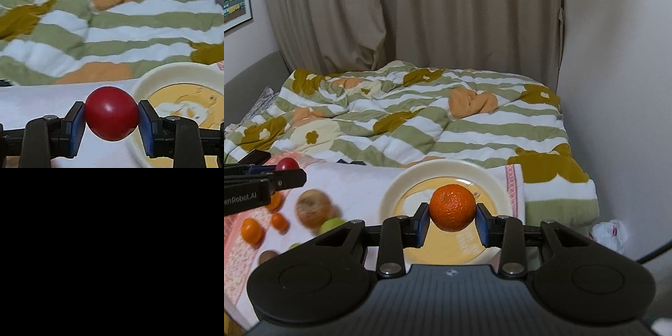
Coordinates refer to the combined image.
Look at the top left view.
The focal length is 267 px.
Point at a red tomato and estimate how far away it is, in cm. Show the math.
Position in the image: (112, 113)
Edge pixels: (84, 113), (139, 113)
Size in the image = 139 − 84 = 55 px
Physical size ≈ 2.8 cm
Depth = focal length × physical size / size in the image = 267 × 2.8 / 55 = 13.6 cm
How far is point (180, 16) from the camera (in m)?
0.839
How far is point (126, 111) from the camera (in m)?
0.134
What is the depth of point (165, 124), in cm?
11.7
